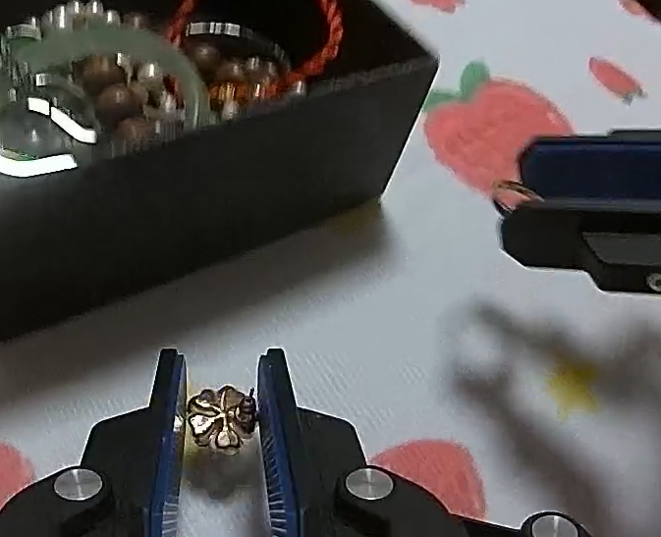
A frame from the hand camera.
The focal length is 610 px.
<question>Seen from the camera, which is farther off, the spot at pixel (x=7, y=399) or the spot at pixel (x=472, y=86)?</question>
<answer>the spot at pixel (x=472, y=86)</answer>
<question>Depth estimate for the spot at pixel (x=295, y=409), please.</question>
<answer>10.3 cm</answer>
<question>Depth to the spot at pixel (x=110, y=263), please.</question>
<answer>13.7 cm</answer>
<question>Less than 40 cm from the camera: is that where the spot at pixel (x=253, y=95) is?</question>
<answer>yes</answer>
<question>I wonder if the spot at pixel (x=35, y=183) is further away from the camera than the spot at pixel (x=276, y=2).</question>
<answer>no</answer>
